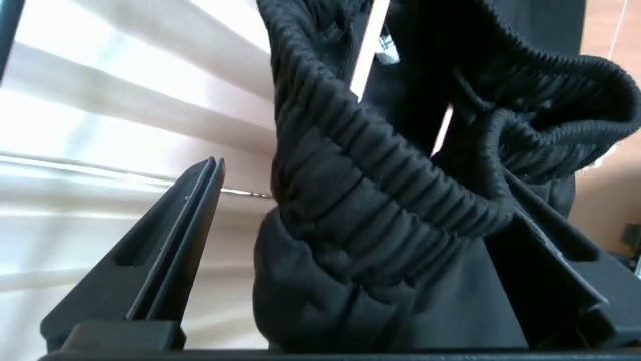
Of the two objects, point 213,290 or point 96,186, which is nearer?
point 96,186

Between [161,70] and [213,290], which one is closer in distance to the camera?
[161,70]

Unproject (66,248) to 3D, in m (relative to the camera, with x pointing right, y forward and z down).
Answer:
(-0.525, 0.672, 0.138)

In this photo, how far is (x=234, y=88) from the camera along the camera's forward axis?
3.104 ft

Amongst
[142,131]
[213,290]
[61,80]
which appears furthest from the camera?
[213,290]

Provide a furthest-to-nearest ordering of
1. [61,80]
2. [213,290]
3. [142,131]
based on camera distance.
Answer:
[213,290] > [142,131] > [61,80]

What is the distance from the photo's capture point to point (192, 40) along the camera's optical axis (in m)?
0.81

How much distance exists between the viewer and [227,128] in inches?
37.80

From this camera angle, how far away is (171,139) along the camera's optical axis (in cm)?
83.3

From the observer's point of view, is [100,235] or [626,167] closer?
[100,235]

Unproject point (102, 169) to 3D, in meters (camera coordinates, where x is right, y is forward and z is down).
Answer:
(-0.472, 0.707, -0.027)

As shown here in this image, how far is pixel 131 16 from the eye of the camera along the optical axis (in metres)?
0.70

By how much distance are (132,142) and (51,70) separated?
0.20m

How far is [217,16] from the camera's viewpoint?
84.3 cm

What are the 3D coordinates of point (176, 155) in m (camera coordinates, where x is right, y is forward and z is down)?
(-0.372, 0.853, -0.069)

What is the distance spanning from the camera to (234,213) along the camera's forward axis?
1.03 meters

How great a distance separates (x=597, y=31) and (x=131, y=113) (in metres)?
1.37

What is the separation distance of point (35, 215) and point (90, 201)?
0.310 ft

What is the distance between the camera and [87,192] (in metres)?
0.69

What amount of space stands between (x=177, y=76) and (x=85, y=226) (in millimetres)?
405

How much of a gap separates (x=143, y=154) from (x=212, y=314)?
1.875ft

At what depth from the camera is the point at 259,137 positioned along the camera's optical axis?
1066 mm

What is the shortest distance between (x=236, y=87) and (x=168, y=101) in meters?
0.21
